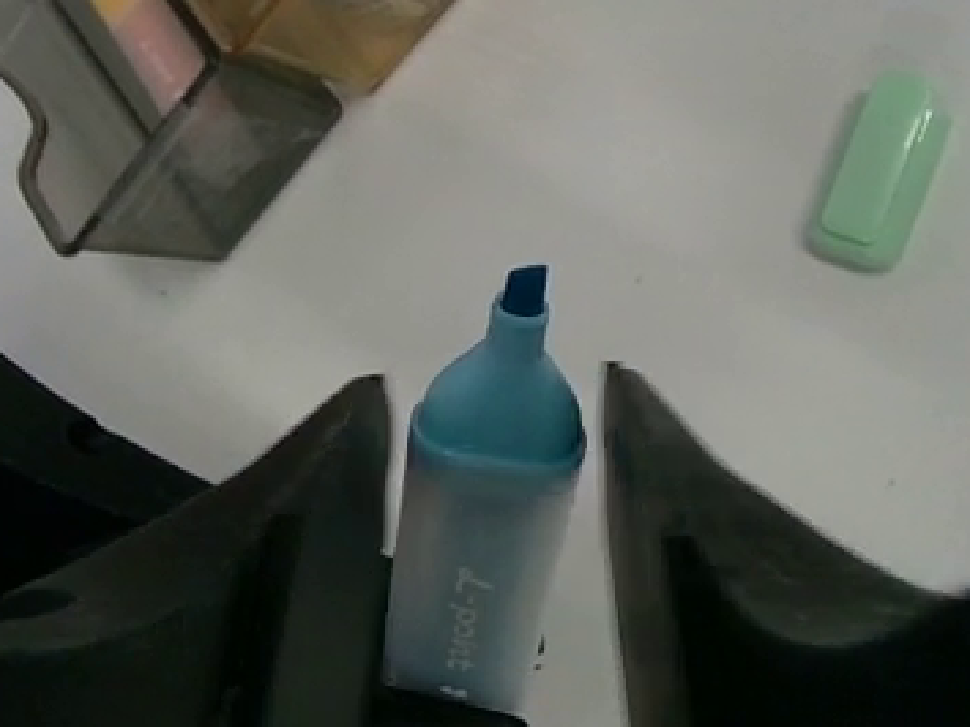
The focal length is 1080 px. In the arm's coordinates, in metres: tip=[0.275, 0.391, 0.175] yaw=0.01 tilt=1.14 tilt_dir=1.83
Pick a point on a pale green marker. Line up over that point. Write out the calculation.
Pale green marker: pixel (864, 222)
Where the gripper would land: (494, 398)
Error right in the picture ≈ 0.027 m
Error up in the picture ≈ 0.048 m
Picture right, in the arm's axes = (cos(yaw), sin(yaw)) = (cos(0.01), sin(0.01)) = (1.000, 0.010)
Picture up, in the arm's axes = (-sin(yaw), cos(yaw)) = (-0.010, 1.000)
Move = error right × picture right + error up × picture up = 0.027 × (1.000, 0.010) + 0.048 × (-0.010, 1.000) = (0.027, 0.048) m
Goal = tip + move = (0.275, 0.391) + (0.027, 0.048) = (0.302, 0.439) m
Length of the move = √(0.027² + 0.048²) = 0.055 m
Already lined up (within 0.02 m)? 0.055 ≥ 0.02, so no
